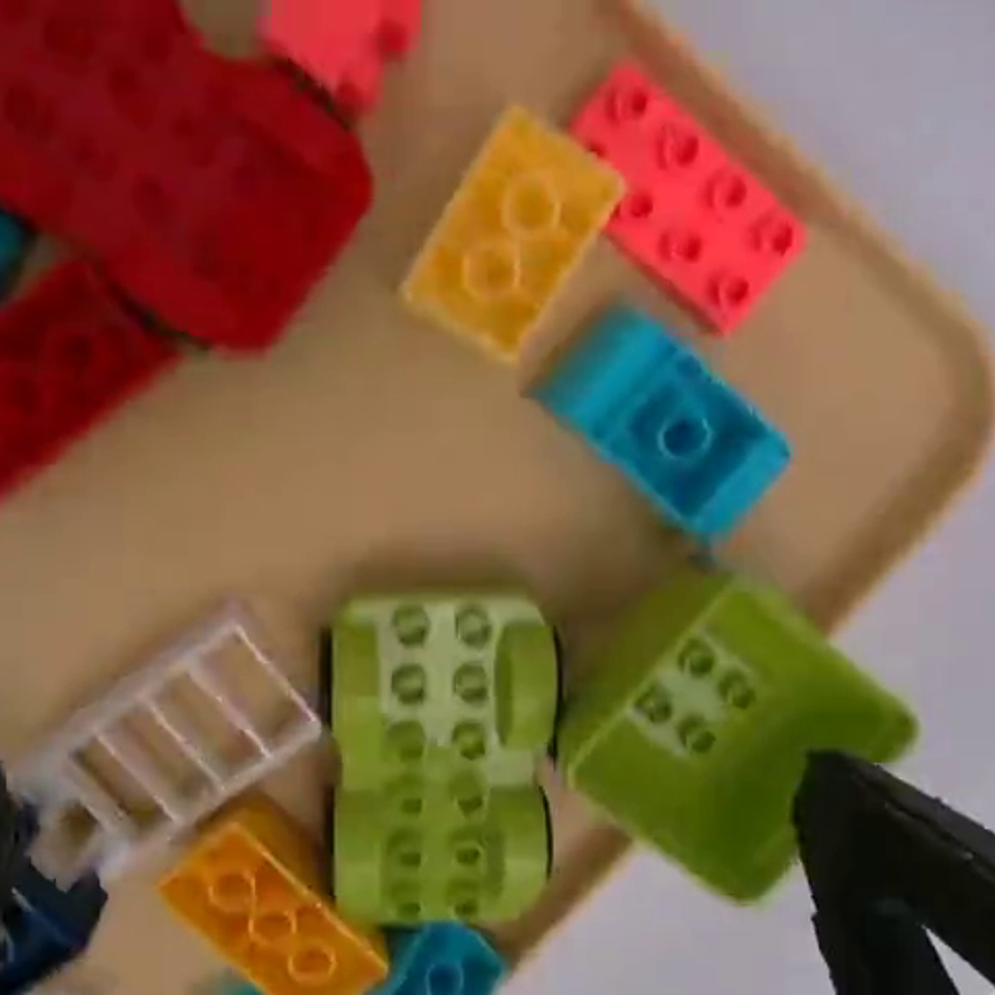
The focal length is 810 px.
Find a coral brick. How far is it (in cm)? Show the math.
Location: (691, 197)
Edges: (580, 110), (766, 290)
Span in the image = √((766 - 580)² + (290 - 110)²) = 259 px
True span ≈ 6.5 cm
Distance = focal length · true span / span in the image = 810 · 6.5 / 259 = 20.3 cm
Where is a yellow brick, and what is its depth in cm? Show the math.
Location: (513, 231)
Edges: (453, 330), (573, 139)
Span in the image = √((573 - 453)² + (330 - 139)²) = 226 px
True span ≈ 5.1 cm
Distance = focal length · true span / span in the image = 810 · 5.1 / 226 = 18.3 cm
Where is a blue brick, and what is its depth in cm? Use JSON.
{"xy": [670, 423], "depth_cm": 19.8}
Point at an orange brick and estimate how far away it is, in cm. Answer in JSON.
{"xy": [266, 902], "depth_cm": 21.9}
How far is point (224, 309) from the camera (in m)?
0.179
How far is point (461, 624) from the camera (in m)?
0.206
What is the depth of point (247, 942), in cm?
22.2
